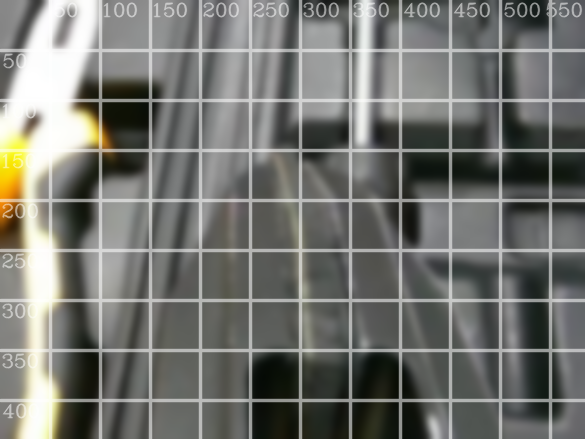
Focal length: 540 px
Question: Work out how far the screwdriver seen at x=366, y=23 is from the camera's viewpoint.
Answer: about 120 mm

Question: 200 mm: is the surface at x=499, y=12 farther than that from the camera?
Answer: no

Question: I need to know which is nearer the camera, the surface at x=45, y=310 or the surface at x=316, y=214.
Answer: the surface at x=316, y=214

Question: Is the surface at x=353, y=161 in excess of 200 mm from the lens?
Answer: no

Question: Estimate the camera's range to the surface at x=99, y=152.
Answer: about 112 mm

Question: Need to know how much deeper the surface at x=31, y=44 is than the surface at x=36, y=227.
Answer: about 22 mm

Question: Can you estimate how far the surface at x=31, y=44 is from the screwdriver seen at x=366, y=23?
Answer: about 81 mm

